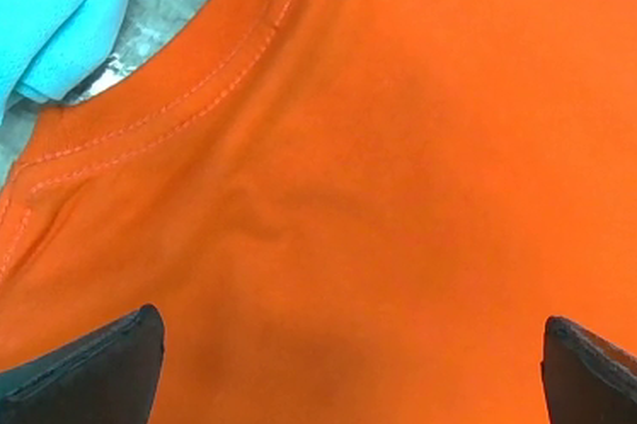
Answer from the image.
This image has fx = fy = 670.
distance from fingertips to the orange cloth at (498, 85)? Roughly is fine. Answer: 19 centimeters
